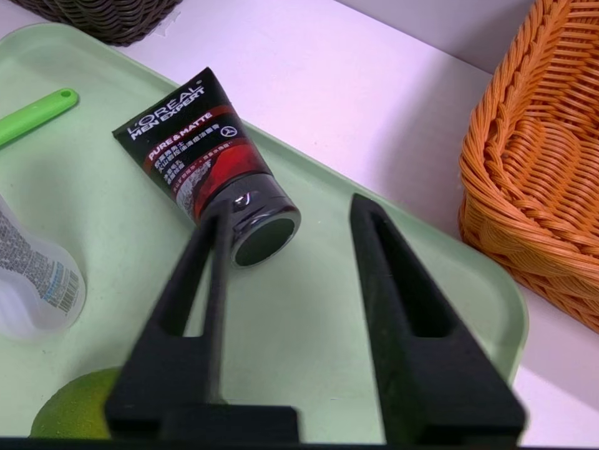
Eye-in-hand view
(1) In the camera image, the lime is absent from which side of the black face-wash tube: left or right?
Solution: right
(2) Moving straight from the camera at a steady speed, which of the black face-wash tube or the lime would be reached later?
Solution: the black face-wash tube
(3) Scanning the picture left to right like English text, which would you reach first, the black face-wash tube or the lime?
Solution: the lime
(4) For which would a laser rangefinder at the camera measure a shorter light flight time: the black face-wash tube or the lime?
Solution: the lime
